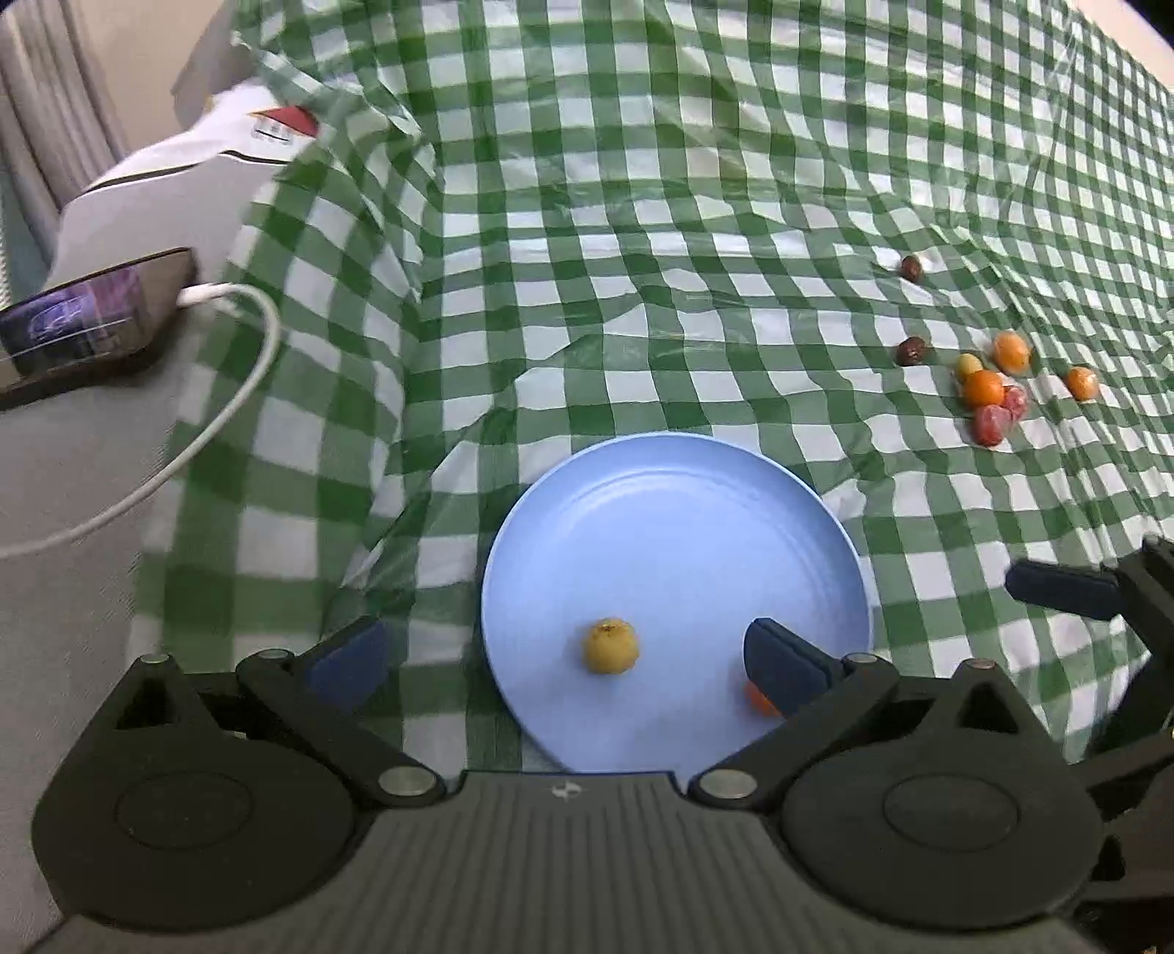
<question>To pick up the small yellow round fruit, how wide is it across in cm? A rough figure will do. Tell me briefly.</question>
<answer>That'd be about 3 cm.</answer>
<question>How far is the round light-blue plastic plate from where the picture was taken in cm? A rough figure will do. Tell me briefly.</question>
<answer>It's roughly 30 cm from the lens.</answer>
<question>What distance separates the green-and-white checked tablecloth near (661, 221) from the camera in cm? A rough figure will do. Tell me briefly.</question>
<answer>Somewhere near 47 cm.</answer>
